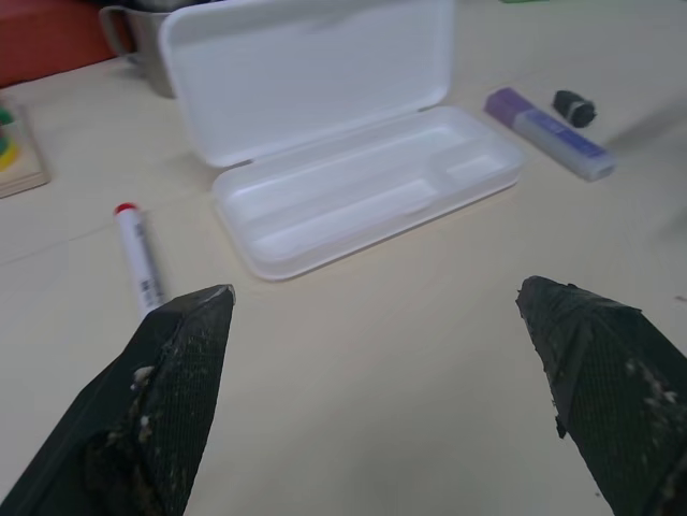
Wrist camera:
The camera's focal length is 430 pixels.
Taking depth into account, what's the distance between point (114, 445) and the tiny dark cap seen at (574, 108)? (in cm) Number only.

40.5

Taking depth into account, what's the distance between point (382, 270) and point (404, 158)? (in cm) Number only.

11.2

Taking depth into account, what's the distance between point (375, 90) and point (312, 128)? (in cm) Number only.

5.7

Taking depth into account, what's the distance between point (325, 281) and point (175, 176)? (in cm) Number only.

15.0

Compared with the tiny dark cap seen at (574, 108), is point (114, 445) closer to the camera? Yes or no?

Yes

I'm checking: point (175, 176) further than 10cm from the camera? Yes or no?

Yes

